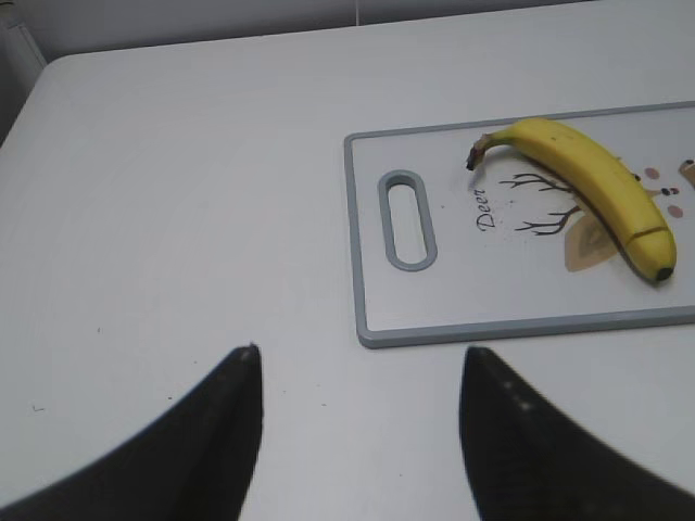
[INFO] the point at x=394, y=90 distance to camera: 563 mm
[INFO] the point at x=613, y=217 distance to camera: 397 mm
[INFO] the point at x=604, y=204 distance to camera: 405 mm
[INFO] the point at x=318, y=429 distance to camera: 340 mm
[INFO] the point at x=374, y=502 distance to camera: 311 mm
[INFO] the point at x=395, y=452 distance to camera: 328 mm
